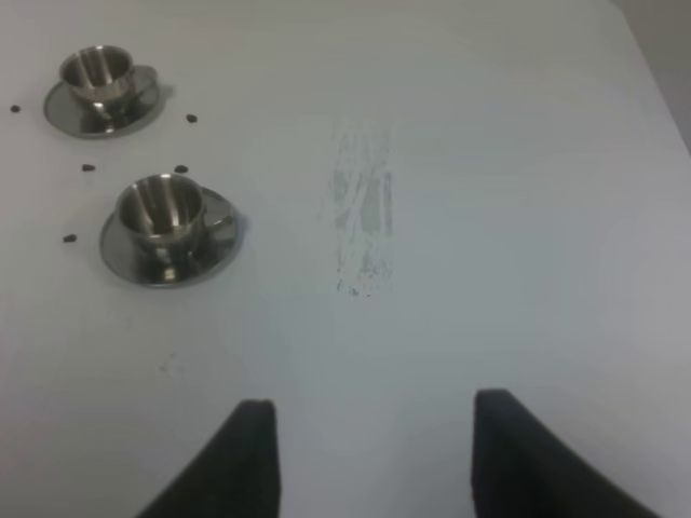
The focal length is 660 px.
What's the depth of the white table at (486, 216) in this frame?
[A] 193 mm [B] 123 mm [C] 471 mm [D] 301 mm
C
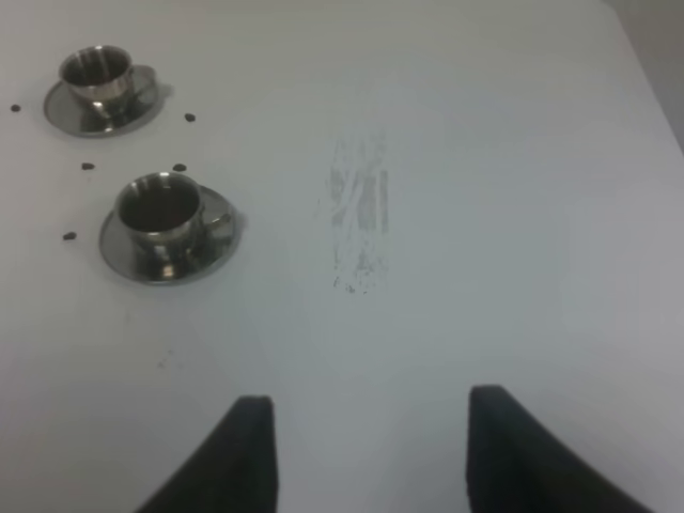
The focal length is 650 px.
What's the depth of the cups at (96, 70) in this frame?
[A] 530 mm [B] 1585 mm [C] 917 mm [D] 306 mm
A
